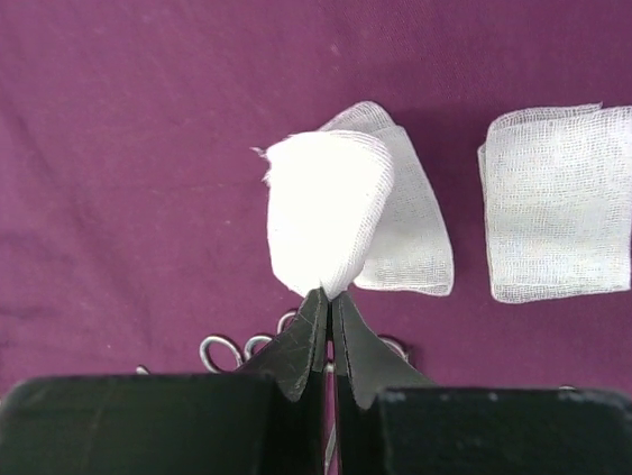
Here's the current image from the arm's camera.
<question>So which is further, the point at (520, 301) or the point at (198, 363)?
(1) the point at (520, 301)
(2) the point at (198, 363)</question>
<answer>2</answer>
<question>Distance of the point at (417, 363) from the lens?
(1) 200 mm
(2) 108 mm</question>
<answer>1</answer>
<question>Estimate depth: the point at (97, 108).
(1) 79 mm
(2) 48 mm
(3) 212 mm
(4) 129 mm</question>
<answer>3</answer>
<question>I'm checking: the point at (175, 253) further than 380 mm from the camera?
(1) Yes
(2) No</question>
<answer>2</answer>
<question>Is the point at (516, 11) more than 200 mm from where the picture was taken?
(1) Yes
(2) No</question>
<answer>2</answer>
<question>Camera distance of the point at (466, 267)?
(1) 94 mm
(2) 173 mm</question>
<answer>2</answer>
